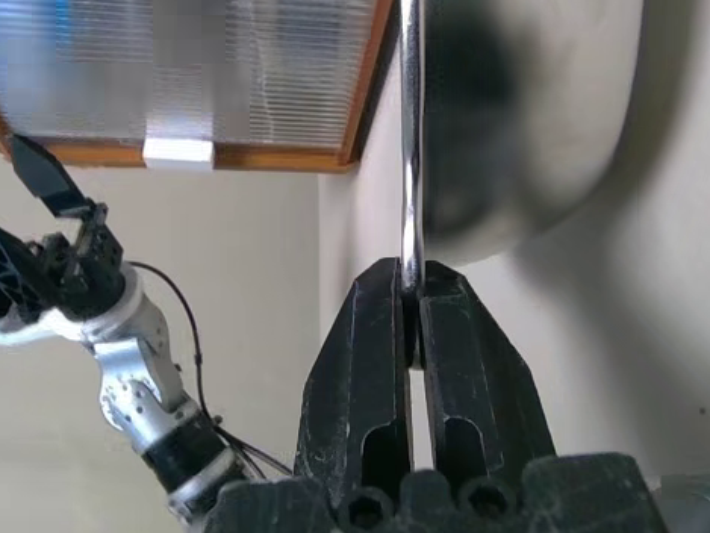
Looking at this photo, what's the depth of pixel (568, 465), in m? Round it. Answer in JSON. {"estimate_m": 0.06}
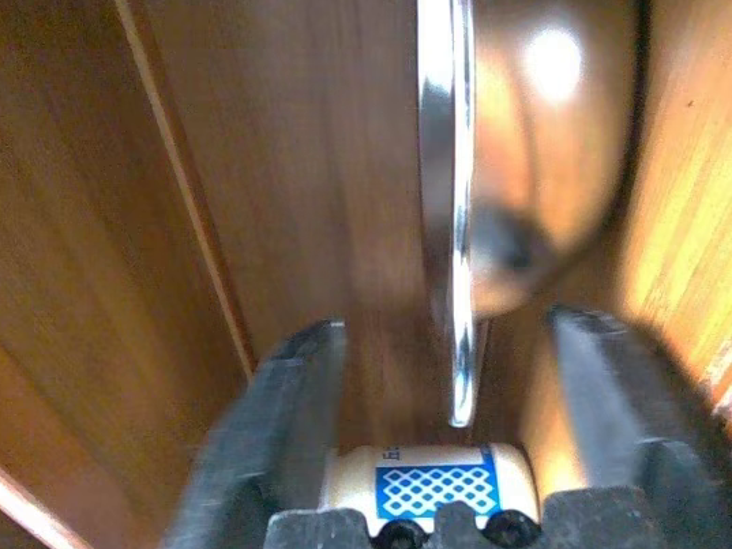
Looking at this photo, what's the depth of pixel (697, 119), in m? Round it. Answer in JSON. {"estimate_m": 0.09}
